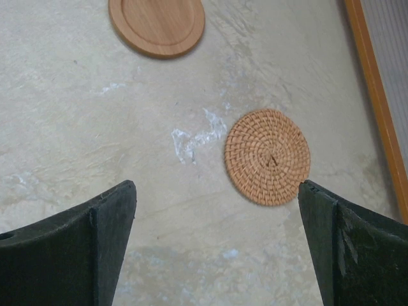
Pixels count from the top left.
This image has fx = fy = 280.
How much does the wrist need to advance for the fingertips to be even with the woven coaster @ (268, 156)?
It's 9.7 centimeters.
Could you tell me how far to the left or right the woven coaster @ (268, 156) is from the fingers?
5.1 centimeters right.
